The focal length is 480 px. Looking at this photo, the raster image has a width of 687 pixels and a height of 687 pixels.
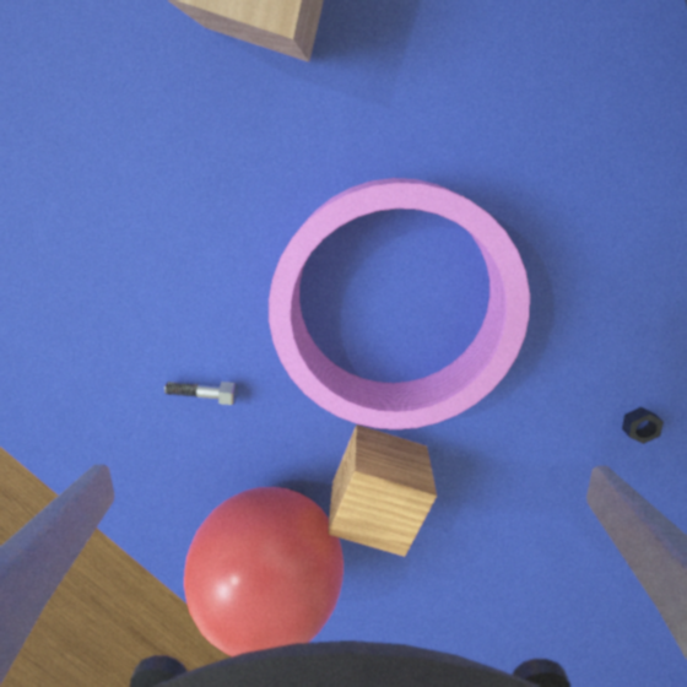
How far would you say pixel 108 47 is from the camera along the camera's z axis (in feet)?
0.527

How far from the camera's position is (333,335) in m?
0.197

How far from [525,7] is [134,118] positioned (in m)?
0.136

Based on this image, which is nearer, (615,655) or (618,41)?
(618,41)

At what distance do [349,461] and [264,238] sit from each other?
98 mm

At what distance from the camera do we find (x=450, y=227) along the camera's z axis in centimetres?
17.8

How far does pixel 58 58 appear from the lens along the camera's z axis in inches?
6.40

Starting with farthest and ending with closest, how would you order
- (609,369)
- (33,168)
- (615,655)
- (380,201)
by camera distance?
(615,655), (609,369), (33,168), (380,201)

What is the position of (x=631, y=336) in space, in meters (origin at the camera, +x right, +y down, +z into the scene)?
(0.116, -0.003, 0.192)

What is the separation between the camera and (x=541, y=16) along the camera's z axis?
152mm

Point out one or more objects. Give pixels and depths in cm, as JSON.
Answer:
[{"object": "ball", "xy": [263, 571], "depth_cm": 17.4}, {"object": "bolt", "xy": [204, 390], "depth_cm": 20.2}, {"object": "cube", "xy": [382, 491], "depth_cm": 18.5}, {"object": "nut", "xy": [644, 432], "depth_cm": 20.5}]

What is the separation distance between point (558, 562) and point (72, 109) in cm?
29.0

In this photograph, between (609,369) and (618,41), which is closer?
(618,41)

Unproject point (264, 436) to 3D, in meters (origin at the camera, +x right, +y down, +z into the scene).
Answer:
(-0.036, 0.043, 0.218)

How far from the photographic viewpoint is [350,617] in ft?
0.858

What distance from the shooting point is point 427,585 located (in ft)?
0.819

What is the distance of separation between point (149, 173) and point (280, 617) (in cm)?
17.0

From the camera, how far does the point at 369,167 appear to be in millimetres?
171
